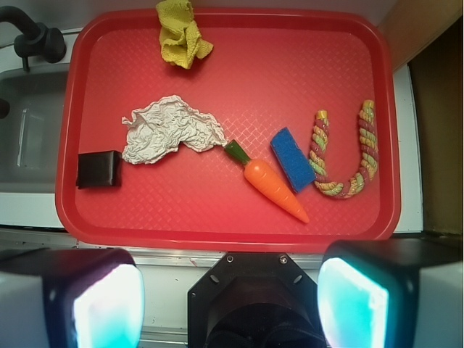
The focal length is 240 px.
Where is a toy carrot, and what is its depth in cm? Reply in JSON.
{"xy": [272, 185], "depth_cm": 27.7}
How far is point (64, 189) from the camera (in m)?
0.29
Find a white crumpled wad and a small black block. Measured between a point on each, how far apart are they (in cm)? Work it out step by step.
White crumpled wad: pixel (167, 130), depth ≈ 29.2 cm
Small black block: pixel (98, 169), depth ≈ 28.9 cm
Difference in the image plane ≈ 9.7 cm
Depth difference = 29.2 − 28.9 = 0.3 cm
Straight-line distance = √(difference in the image plane² + depth difference²) = √(9.7² + 0.3²) = 9.7 cm
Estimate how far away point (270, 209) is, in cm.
29.1
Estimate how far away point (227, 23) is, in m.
0.32
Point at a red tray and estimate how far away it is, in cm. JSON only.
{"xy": [218, 225], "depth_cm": 29.1}
